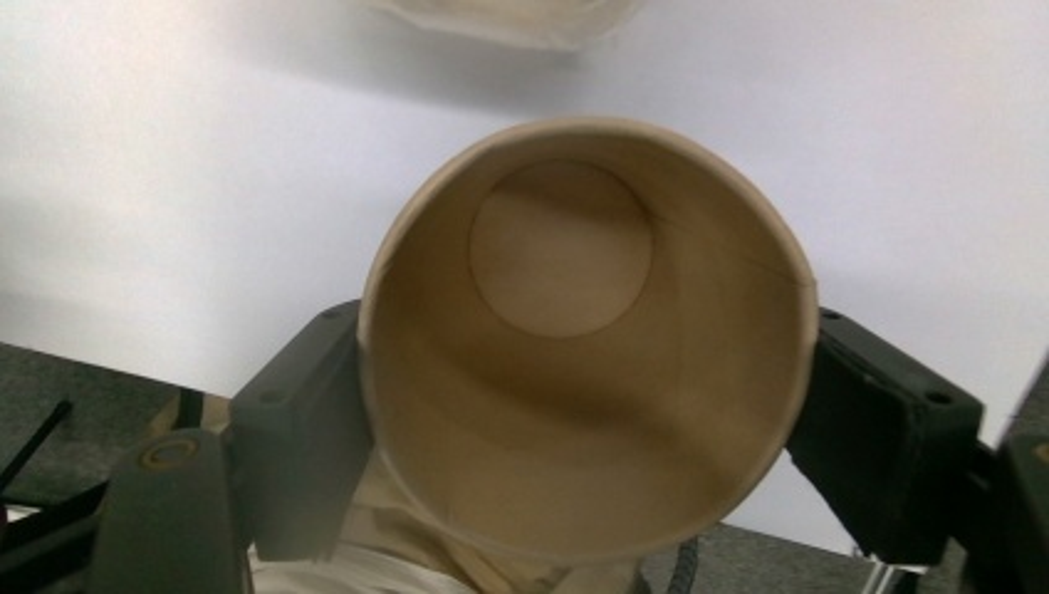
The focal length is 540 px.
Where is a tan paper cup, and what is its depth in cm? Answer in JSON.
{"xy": [587, 335], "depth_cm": 15.6}
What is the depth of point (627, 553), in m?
0.077
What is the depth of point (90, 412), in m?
1.122
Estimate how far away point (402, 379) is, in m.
0.086
